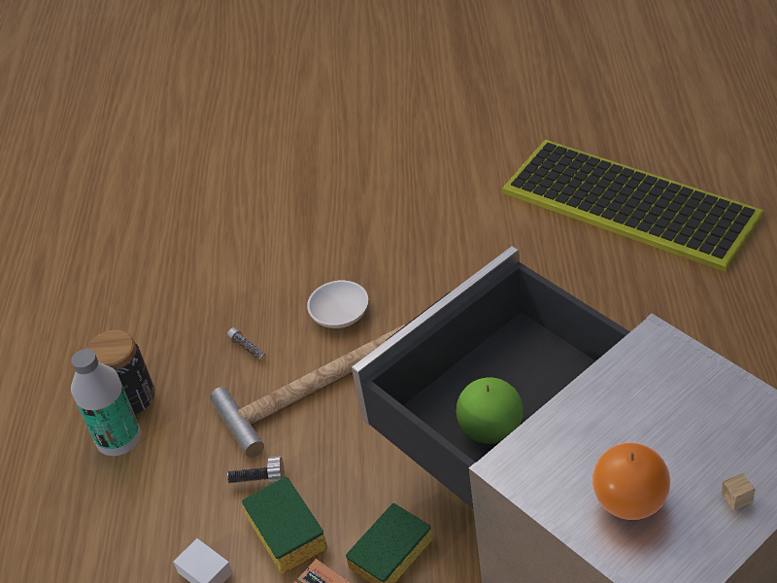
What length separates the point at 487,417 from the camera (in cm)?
132.6

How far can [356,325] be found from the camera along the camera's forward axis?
169.2cm

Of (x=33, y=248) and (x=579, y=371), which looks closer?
(x=579, y=371)

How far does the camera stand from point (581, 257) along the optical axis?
5.690 feet

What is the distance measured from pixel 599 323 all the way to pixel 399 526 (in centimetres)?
33.1

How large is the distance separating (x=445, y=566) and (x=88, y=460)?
49.6cm

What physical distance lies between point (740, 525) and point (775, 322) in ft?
1.742

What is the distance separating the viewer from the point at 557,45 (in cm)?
210.1

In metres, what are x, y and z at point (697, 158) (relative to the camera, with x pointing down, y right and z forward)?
(-0.202, 0.471, 1.852)

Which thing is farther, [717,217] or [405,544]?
[717,217]

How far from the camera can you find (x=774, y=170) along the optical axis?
1814mm

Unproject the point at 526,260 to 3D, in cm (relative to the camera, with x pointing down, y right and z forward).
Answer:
(-4.4, 19.8, 174.1)

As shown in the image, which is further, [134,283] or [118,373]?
[134,283]

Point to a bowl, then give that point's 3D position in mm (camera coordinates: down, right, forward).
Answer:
[338,304], at (19, -71, 1718)

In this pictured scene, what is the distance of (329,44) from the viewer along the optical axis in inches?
85.96

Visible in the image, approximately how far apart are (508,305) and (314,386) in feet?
0.957

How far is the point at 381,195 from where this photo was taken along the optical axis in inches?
73.91

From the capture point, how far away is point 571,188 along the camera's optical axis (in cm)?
181.2
